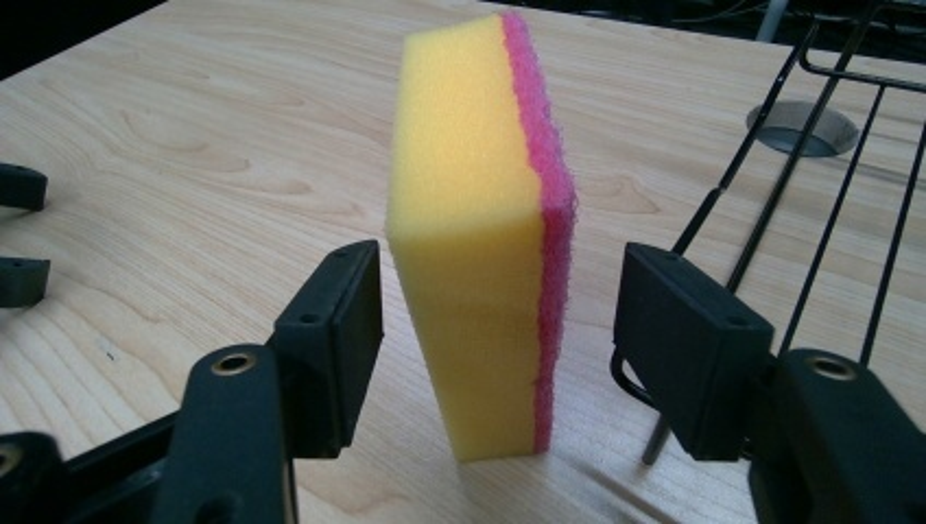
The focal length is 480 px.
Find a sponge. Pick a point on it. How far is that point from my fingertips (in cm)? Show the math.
Where the fingertips would meet: pixel (499, 289), depth ~ 11.2 cm
Sponge: pixel (475, 230), depth ~ 7.4 cm
Forward = object depth - fingertip depth = 7.4 - 11.2 = -3.8 cm
Right of the fingertips ~ -0.7 cm
Down from the fingertips ~ -1.1 cm
Total distance = sqrt(forward**2 + right**2 + down**2) = sqrt((-3.8)**2 + (-0.7)**2 + (-1.1)**2) = 4.0 cm
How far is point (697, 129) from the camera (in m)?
0.249
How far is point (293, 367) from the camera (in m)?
0.074
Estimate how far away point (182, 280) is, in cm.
22.0
